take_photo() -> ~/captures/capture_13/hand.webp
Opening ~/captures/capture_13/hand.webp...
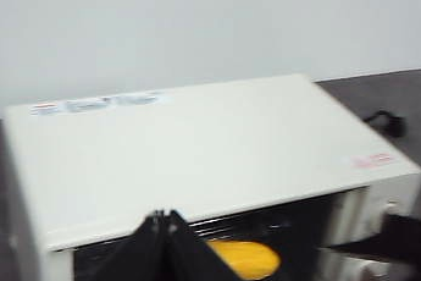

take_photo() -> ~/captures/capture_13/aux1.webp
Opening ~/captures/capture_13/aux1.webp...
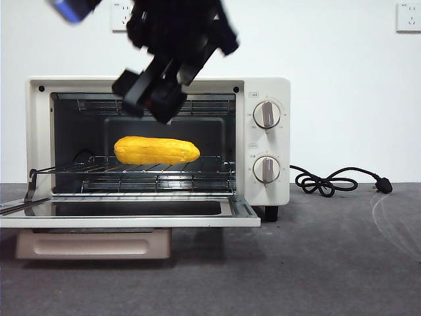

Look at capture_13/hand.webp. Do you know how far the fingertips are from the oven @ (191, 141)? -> About 0.409 m
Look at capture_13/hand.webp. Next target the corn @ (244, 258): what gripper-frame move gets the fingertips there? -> Right by 0.075 m / down by 0.239 m / forward by 0.341 m
